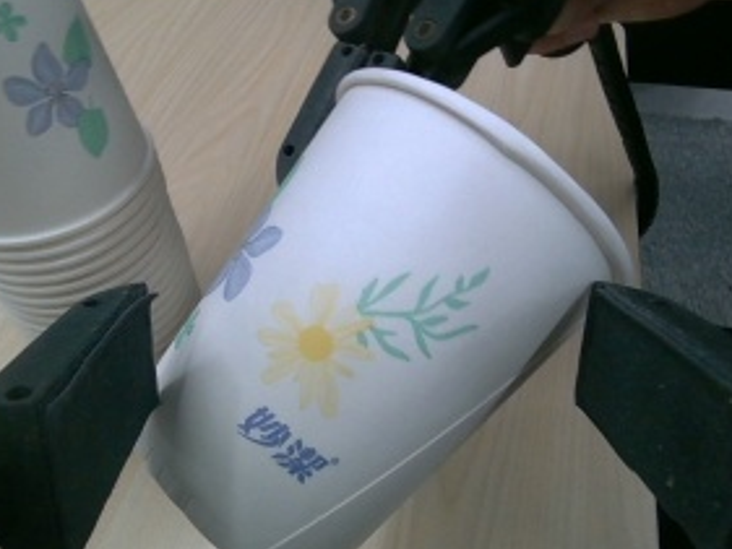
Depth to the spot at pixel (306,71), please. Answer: About 41.7 cm.
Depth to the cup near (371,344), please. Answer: About 8.4 cm.
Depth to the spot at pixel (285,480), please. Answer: About 9.0 cm.
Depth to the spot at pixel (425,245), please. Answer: About 8.3 cm.
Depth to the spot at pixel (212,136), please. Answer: About 36.3 cm.
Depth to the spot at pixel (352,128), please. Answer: About 9.0 cm.
